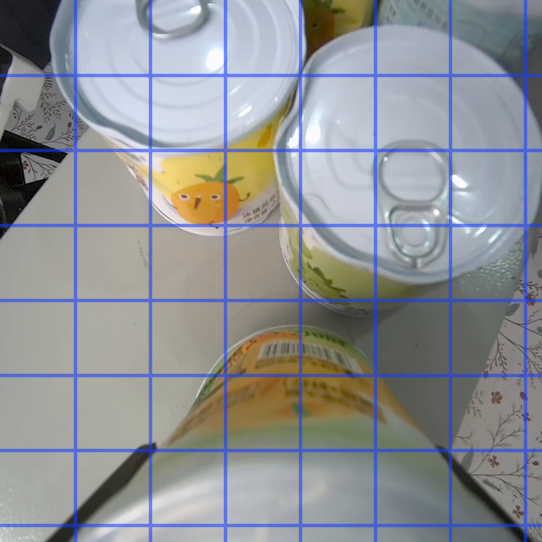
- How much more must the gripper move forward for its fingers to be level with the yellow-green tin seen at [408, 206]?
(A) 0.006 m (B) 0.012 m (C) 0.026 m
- (C)
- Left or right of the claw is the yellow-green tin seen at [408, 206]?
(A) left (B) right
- (B)
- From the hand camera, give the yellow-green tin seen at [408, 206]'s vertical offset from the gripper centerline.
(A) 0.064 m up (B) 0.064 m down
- (A)
